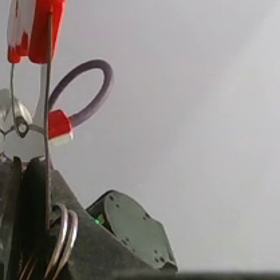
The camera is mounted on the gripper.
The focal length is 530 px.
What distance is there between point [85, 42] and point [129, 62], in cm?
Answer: I'd say 7.7 cm.
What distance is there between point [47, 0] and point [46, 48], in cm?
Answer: I'd say 1.1 cm.
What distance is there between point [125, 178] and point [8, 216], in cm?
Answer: I'd say 75.4 cm.
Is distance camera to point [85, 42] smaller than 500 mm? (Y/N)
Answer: N
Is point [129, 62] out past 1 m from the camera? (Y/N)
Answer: N
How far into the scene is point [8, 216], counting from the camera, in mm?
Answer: Looks like 101 mm.
